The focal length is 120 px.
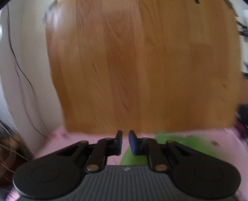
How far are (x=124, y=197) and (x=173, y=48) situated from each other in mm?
341

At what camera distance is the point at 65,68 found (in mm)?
350

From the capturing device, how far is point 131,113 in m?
0.39

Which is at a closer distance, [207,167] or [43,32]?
[207,167]

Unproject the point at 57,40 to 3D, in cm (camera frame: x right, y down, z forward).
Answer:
(-23.0, -20.8, 31.2)

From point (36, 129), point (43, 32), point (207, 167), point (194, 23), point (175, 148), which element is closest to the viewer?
point (207, 167)

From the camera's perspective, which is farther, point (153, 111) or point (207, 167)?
point (153, 111)

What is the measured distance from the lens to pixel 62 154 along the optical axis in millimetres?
69

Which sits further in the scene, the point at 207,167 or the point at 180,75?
the point at 180,75

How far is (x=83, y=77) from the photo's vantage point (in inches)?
14.05

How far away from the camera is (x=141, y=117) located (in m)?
0.39

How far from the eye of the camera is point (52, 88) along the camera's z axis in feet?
1.30

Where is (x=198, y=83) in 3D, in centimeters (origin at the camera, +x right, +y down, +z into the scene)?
(23.5, -5.7, 30.9)

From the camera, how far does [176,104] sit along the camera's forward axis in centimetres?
34.8

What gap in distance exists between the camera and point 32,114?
43.8 centimetres

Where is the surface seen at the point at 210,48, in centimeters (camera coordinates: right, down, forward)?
(26.4, -16.6, 25.8)

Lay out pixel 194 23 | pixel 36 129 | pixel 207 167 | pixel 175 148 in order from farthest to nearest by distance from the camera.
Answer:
pixel 36 129, pixel 194 23, pixel 175 148, pixel 207 167

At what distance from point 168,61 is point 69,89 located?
13.38 inches

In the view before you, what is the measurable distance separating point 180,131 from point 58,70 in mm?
493

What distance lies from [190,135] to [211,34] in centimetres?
36.4

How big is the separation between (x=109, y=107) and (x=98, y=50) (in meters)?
0.19

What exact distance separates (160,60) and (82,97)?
280 mm

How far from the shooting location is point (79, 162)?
6.6 centimetres
